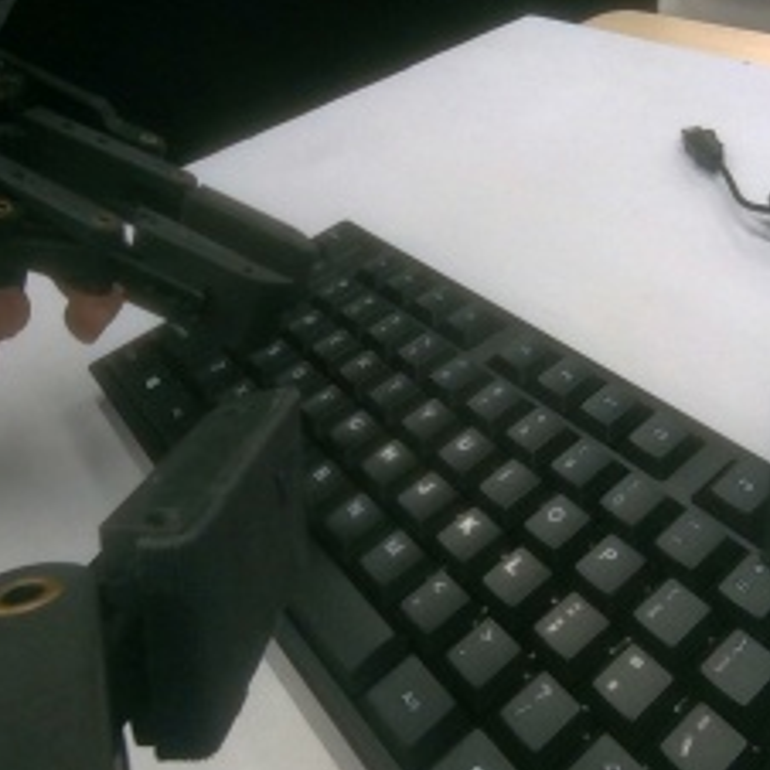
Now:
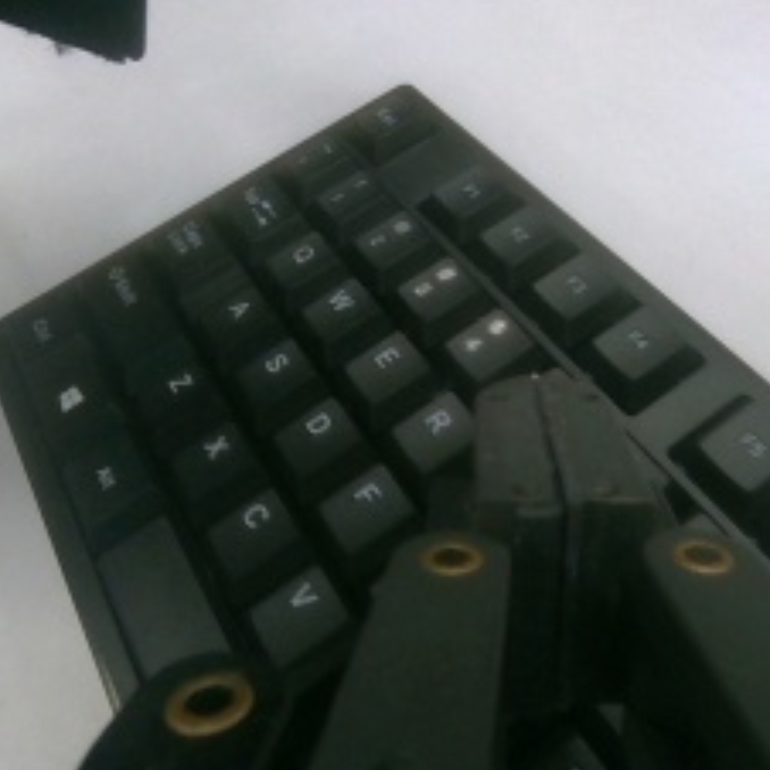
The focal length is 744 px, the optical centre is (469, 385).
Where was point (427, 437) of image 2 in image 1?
[357, 370]
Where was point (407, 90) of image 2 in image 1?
[346, 222]
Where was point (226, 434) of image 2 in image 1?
[246, 385]
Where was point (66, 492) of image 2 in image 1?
[153, 425]
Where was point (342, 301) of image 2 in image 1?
[310, 320]
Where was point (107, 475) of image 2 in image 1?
[178, 412]
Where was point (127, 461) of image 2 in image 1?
[189, 404]
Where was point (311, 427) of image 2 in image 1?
[294, 375]
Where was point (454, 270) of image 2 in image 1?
[372, 299]
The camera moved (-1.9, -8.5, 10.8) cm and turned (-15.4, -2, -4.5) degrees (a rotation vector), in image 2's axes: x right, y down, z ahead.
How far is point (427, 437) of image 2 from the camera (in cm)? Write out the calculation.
In image 1: (357, 370)
Lens distortion: small
Without the rotation = (357, 370) rotated by (15.4, 2, 4.5) degrees = (389, 156)
Shift in y = 156 - 437 = -281 px
Pixels from centre = 156 - 385 = -229 px
Depth = (focal length * move down - pixels from centre * move ahead) / shift = (744 * (-8.5) - (-229) * 10.8) / (-281) = (-6324 - (-2473.2)) / (-281) = -3850.8 / (-281) = 13.7 cm
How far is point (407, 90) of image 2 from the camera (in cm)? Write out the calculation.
In image 1: (346, 222)
Lens distortion: small
Without the rotation = (346, 222) rotated by (15.4, 2, 4.5) degrees = (384, -14)
Shift in y = -14 - 90 = -104 px
Pixels from centre = -14 - 385 = -399 px
Depth = (focal length * move down - pixels from centre * move ahead) / shift = (744 * (-8.5) - (-399) * 10.8) / (-104) = (-6324 - (-4309.2)) / (-104) = -2014.8 / (-104) = 19.4 cm
